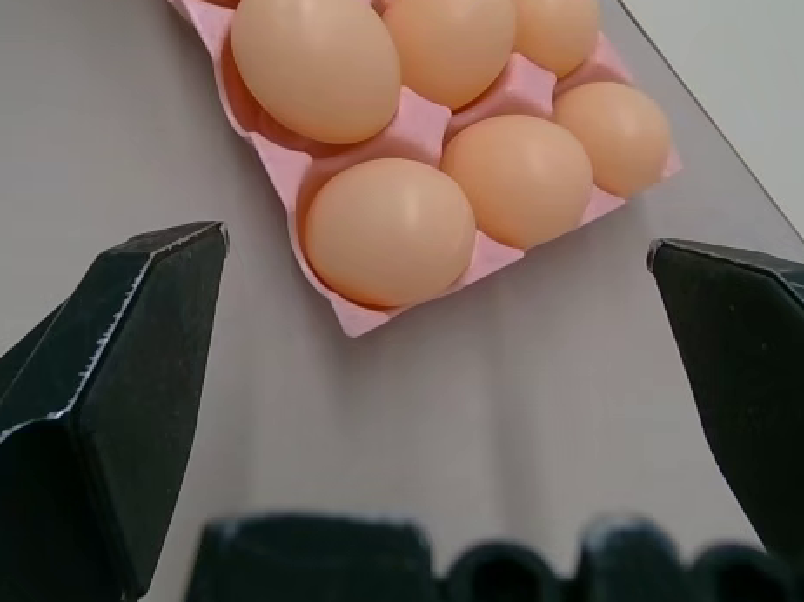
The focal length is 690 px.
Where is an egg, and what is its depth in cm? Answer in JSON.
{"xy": [315, 54], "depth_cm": 17.2}
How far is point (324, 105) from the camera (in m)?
0.173
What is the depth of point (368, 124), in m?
0.178
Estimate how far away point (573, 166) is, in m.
0.192
